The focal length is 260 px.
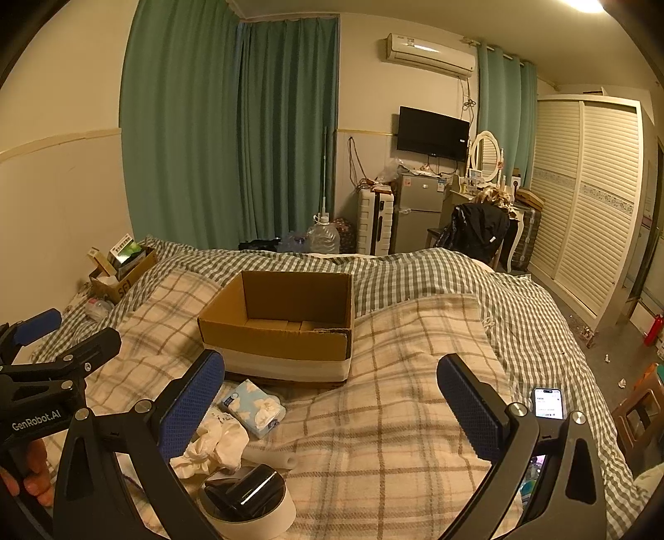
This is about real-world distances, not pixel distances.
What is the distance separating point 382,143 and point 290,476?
96.21 inches

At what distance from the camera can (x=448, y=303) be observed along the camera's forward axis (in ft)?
1.501

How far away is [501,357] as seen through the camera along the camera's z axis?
40.0 cm

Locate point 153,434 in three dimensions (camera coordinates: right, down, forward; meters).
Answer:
(-0.053, 0.047, 0.052)

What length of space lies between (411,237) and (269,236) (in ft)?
4.551

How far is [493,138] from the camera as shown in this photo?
1904mm

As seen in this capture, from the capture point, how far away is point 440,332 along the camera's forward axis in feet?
1.283

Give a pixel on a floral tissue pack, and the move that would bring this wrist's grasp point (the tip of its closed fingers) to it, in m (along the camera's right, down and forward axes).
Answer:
(253, 407), offset (-0.098, 0.123, 0.150)

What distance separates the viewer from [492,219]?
4.177ft

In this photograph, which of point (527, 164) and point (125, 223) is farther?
point (527, 164)

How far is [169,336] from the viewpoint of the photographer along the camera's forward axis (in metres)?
0.358

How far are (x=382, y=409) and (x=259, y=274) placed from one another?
1.094ft

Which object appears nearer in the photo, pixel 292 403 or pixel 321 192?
pixel 292 403

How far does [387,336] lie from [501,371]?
204mm

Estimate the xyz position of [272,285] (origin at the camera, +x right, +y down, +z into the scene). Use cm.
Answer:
(-11.4, 1.3, 48.5)

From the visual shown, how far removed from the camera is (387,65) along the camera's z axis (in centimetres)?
172.9

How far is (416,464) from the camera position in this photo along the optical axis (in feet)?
0.584

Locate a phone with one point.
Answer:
(548, 403)

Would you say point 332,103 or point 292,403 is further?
point 332,103

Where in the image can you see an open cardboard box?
[282, 328]
